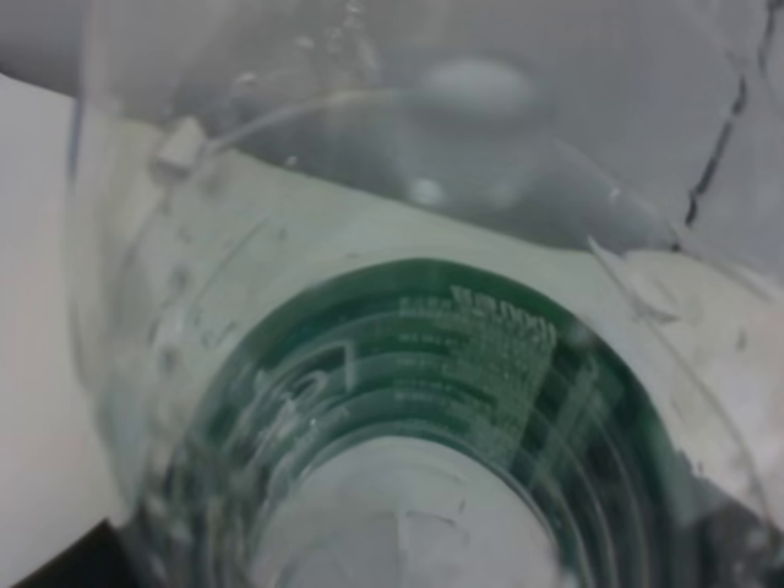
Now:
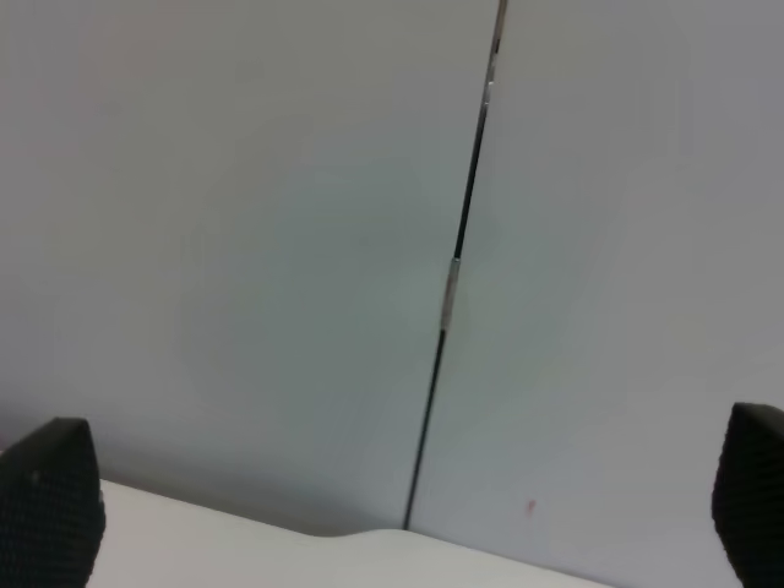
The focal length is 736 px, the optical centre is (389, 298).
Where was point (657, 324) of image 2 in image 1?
out of view
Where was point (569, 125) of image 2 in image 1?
out of view
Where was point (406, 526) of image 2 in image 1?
[676, 244]
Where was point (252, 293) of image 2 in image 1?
out of view
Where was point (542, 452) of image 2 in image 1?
out of view
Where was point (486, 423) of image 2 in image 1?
out of view
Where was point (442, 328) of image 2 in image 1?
out of view
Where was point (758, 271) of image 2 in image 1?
out of view
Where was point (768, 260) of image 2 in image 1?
out of view
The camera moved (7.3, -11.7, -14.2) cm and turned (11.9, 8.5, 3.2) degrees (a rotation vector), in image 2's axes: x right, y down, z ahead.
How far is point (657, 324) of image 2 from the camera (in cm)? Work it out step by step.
Same point in image 1: out of view, so can't triangulate
Depth ≈ 43.9 cm
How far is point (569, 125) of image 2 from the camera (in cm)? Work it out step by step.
Same point in image 1: out of view, so can't triangulate
Depth ≈ 40.8 cm
